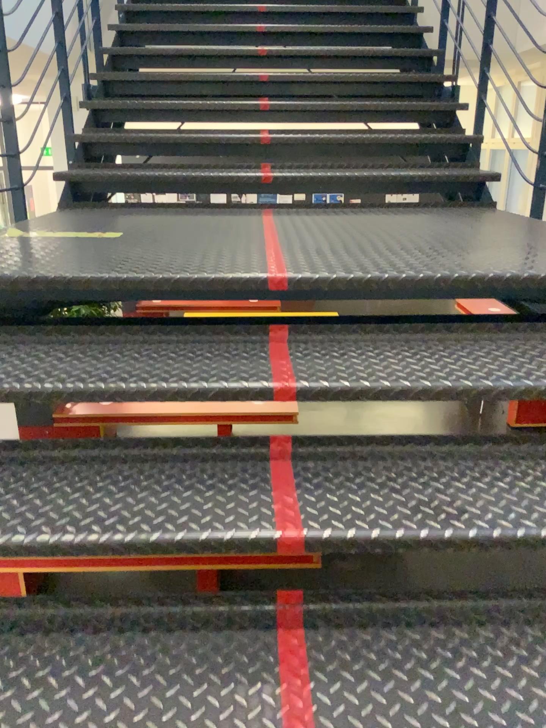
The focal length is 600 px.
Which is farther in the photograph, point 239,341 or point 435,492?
point 239,341

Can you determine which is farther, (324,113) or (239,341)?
(324,113)

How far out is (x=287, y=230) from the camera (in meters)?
2.16

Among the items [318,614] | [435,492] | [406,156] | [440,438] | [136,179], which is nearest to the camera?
[318,614]

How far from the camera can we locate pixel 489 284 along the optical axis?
1.56 meters

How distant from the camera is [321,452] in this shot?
1.35m

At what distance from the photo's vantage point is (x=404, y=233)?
2.12 m

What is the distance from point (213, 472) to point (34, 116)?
7.00ft

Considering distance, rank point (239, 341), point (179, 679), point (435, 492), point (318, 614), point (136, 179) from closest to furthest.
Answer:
point (179, 679) < point (318, 614) < point (435, 492) < point (239, 341) < point (136, 179)

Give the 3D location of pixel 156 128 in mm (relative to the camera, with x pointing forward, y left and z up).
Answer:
(3303, 632, 1248)

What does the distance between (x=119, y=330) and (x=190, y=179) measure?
156 cm

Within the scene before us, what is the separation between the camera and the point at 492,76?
3.13 metres

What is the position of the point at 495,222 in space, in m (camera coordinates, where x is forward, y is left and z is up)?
(2.33, -0.86, 0.52)

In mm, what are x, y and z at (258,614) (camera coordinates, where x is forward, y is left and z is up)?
(1137, 25, -486)

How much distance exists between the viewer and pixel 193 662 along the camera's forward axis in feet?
3.35

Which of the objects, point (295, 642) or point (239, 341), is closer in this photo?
point (295, 642)

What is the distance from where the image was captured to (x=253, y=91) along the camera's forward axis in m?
3.63

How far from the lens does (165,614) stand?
1122 mm

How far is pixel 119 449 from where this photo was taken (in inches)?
52.3

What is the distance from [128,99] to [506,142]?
2071mm

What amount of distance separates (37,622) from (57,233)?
4.42 feet

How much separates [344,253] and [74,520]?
111 cm

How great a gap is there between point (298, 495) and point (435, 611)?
33cm
